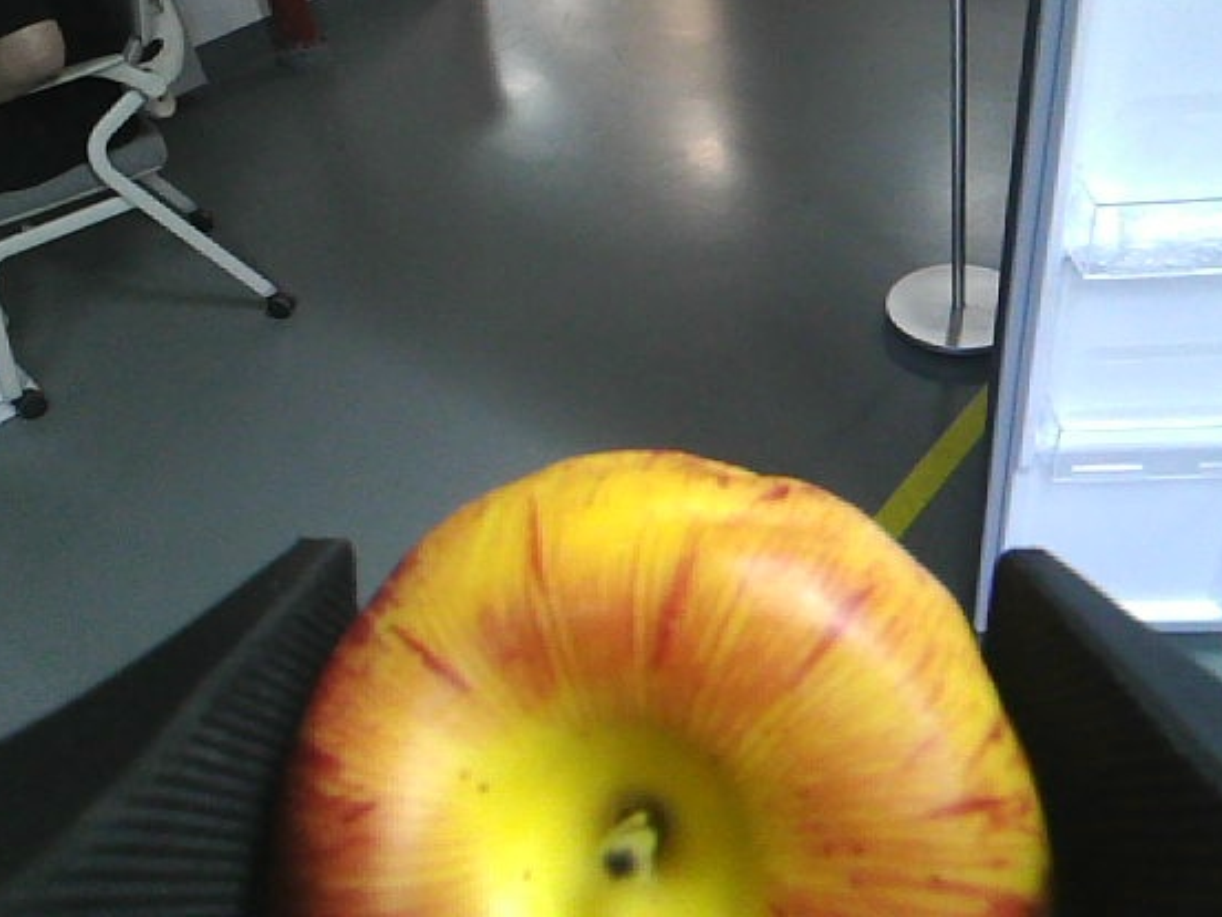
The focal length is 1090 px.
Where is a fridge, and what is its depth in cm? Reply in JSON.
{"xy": [1192, 395], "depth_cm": 118.7}
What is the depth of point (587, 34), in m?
3.473
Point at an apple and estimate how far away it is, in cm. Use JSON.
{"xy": [660, 685], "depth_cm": 9.1}
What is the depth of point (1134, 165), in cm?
102.1
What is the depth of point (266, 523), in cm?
185.9
